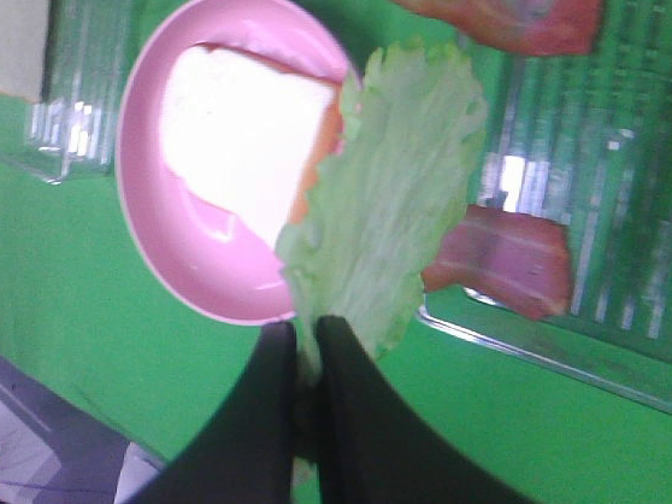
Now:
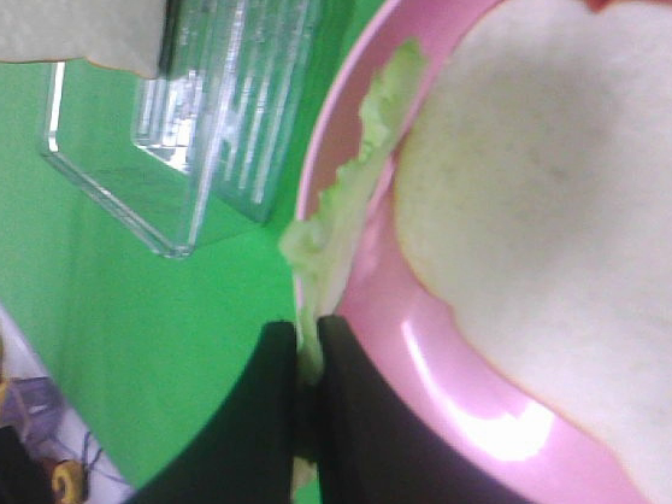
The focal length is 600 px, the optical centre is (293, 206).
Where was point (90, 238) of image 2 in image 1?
out of view
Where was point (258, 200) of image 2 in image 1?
[102, 162]
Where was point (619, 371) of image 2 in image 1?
[226, 179]
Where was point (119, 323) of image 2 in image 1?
[16, 267]
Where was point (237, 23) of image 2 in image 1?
[79, 62]
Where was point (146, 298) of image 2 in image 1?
[35, 243]
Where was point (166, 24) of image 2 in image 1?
[44, 71]
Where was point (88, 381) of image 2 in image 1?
out of view
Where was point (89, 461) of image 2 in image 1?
out of view
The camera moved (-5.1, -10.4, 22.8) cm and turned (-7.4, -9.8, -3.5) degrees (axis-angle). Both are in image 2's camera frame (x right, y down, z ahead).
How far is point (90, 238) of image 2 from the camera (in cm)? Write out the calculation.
Same point in image 1: out of view, so can't triangulate
Depth ~ 38.6 cm
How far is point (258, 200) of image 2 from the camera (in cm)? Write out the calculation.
Same point in image 1: (102, 162)
Lens distortion: small
Without the rotation = (102, 162) rotated by (7.4, 9.8, 3.5) degrees = (213, 78)
Parallax in y = 78 - 200 = -122 px
Pixels from centre = 78 - 206 = -128 px
Depth = (focal length * move down - pixels from centre * move ahead) / parallax = (600 * (-10.4) - (-128) * 22.8) / (-122) = (-6240 - (-2918.4)) / (-122) = -3321.6 / (-122) = 27.2 cm
